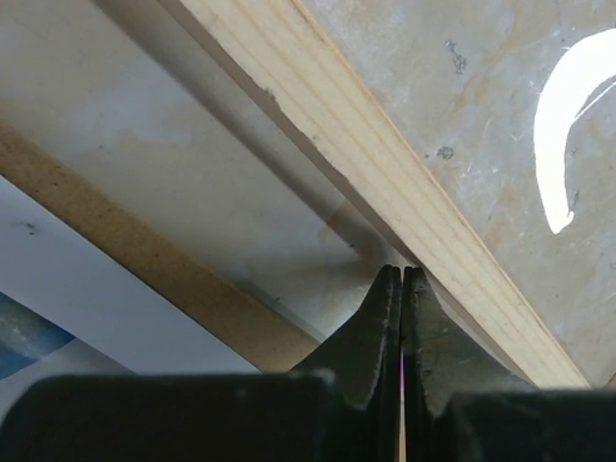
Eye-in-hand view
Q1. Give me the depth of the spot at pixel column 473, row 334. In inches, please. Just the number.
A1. 6.6

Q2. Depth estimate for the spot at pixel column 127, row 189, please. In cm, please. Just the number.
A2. 11.1

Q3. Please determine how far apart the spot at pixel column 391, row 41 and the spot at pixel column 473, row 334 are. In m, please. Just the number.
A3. 0.095

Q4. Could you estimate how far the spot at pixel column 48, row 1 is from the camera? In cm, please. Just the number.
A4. 9.3

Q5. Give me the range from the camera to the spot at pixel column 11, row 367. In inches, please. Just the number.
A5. 4.5

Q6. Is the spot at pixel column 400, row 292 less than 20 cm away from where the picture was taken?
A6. Yes.

